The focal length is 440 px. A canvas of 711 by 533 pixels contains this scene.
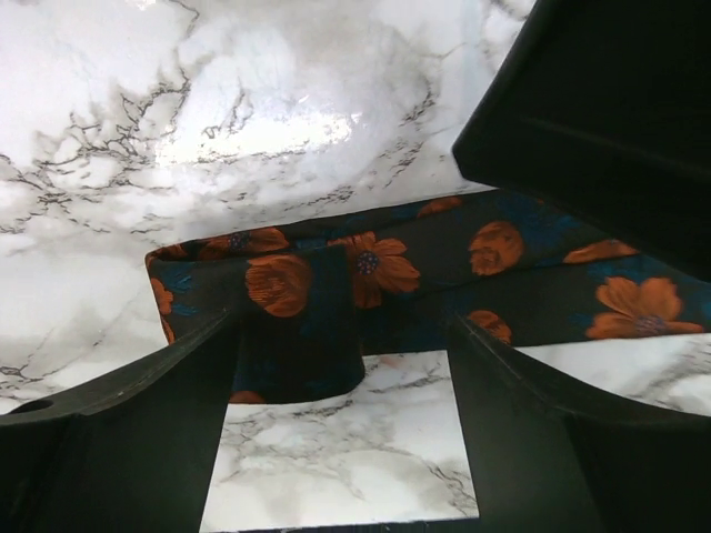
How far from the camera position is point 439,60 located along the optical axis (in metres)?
0.178

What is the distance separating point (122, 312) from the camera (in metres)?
0.206

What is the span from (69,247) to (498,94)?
0.197m

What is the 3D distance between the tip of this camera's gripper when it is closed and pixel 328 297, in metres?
0.011

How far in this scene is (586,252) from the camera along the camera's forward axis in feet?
0.605

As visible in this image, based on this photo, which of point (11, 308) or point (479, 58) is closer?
point (479, 58)

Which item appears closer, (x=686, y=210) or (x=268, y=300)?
(x=686, y=210)

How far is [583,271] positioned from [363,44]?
0.134 metres

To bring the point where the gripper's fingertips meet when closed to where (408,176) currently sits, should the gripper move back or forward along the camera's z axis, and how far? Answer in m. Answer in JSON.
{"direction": "forward", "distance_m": 0.039}

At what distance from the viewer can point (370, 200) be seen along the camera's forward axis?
191 mm

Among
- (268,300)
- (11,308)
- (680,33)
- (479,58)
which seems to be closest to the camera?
(680,33)

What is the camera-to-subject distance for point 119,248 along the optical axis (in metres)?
0.199

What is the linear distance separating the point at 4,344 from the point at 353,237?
181mm

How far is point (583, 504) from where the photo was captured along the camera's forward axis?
0.063 meters

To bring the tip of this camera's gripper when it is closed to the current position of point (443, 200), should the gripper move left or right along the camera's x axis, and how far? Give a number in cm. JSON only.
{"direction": "right", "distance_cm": 4.3}

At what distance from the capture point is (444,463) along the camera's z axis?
21.9 centimetres

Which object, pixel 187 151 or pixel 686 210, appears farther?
pixel 187 151

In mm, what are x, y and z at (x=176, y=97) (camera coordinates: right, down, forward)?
(-78, -75, 184)

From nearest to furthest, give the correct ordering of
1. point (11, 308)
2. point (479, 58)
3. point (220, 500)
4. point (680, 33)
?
point (680, 33)
point (479, 58)
point (11, 308)
point (220, 500)

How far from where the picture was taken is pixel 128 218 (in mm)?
196

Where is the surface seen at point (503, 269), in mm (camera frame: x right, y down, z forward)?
(62, -1, 187)

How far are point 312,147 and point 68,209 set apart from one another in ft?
0.380

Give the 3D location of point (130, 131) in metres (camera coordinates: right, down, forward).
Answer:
(-0.099, -0.061, 0.188)

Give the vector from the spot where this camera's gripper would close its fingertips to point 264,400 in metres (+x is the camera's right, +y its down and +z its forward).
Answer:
(-0.028, 0.028, 0.009)

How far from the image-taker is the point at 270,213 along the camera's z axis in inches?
7.63

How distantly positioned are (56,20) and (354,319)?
0.575ft

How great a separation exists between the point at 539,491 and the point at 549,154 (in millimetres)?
72
